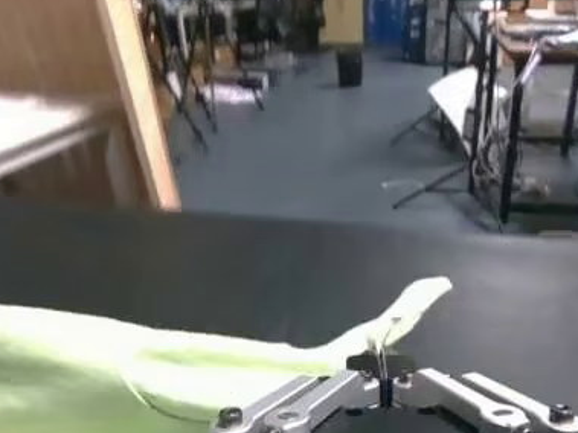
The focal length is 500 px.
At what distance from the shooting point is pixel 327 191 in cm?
268.7

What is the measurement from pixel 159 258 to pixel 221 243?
0.196 feet

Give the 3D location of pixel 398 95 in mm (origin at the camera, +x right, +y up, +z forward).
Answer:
(1004, 1098, 4532)

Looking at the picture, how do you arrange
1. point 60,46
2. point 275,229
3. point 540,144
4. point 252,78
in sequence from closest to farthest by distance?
point 275,229, point 60,46, point 540,144, point 252,78

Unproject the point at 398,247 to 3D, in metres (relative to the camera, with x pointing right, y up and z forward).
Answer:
(0.104, -0.030, 0.466)

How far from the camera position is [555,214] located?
2185mm

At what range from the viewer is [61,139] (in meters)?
1.083

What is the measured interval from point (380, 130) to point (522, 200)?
1513 millimetres

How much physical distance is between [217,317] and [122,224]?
0.710 ft

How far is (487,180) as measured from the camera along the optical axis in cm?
229.5

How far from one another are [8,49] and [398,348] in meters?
1.523

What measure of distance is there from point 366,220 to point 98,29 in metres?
1.344

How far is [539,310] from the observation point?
36.3 centimetres

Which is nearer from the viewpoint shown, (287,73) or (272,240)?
(272,240)

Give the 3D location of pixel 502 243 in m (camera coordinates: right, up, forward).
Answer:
(0.203, -0.025, 0.457)

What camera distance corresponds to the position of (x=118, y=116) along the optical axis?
4.117ft

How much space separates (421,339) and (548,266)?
0.153 m

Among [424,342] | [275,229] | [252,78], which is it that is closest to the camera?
[424,342]

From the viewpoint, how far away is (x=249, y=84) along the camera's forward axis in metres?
5.033

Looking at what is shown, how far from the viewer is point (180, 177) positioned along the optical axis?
120.51 inches

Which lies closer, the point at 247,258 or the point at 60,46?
the point at 247,258

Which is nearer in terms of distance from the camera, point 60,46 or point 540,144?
point 60,46

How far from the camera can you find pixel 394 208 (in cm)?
240.6
